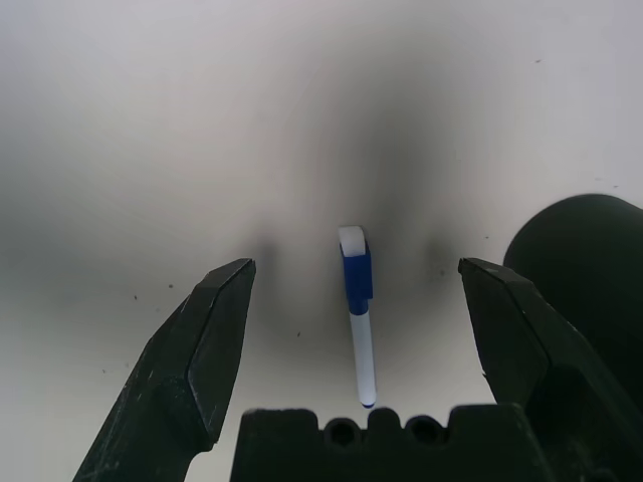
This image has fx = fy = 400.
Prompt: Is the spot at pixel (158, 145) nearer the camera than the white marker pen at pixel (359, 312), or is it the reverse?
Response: spot at pixel (158, 145)

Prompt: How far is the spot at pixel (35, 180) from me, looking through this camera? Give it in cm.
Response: 13.8

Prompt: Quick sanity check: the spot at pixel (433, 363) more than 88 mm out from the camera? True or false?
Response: true

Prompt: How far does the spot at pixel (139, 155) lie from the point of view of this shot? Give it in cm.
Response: 13.6

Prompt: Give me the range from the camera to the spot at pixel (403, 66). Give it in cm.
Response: 12.7

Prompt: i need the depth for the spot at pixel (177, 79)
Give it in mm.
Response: 125

